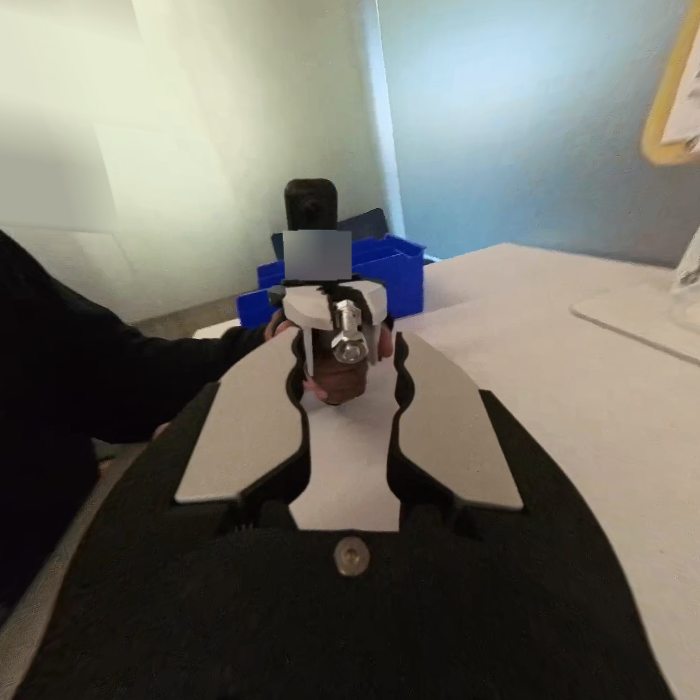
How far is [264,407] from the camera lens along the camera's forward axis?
81 mm

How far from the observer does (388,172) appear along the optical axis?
1238 mm

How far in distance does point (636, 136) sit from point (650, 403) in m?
0.423

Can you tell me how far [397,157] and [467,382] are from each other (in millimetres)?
1331

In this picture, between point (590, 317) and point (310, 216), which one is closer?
point (310, 216)

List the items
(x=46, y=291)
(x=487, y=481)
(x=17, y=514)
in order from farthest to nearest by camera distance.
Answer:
(x=46, y=291)
(x=17, y=514)
(x=487, y=481)

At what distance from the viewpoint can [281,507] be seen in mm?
58

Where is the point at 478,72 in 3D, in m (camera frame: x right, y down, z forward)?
(0.286, -0.617, 0.653)

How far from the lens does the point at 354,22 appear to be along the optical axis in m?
1.042

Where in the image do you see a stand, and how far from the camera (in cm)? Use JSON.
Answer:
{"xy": [625, 322], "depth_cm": 31.9}

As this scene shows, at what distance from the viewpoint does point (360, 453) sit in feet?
0.817

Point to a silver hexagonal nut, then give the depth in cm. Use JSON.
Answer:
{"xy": [350, 350], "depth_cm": 14.6}

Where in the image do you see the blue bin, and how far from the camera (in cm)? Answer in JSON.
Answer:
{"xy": [394, 272], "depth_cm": 41.6}

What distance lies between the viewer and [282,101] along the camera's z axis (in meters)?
1.085

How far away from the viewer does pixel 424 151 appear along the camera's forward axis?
3.163 feet

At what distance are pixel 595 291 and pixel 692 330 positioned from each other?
0.437 ft

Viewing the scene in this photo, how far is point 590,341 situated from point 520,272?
0.252 m

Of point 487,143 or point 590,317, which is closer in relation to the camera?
point 590,317

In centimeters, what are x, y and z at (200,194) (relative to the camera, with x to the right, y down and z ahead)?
(-58.3, -60.7, 114.4)

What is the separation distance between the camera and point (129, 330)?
36.3cm
